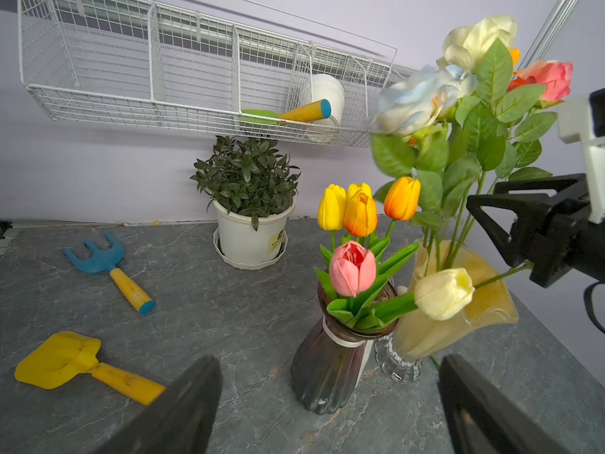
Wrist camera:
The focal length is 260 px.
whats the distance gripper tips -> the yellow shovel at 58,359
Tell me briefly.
Something like 45 centimeters.

